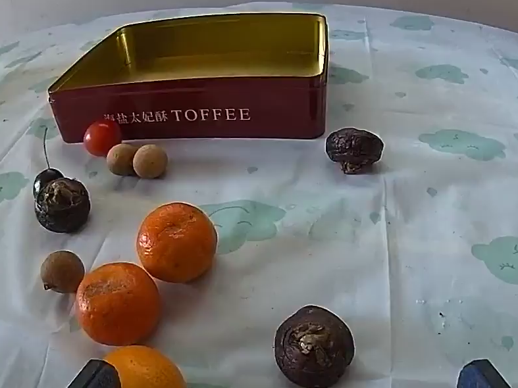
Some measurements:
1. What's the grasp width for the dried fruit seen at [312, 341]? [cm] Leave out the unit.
3.4
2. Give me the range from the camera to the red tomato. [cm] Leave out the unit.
27.9
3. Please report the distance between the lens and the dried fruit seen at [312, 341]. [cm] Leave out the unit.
16.3
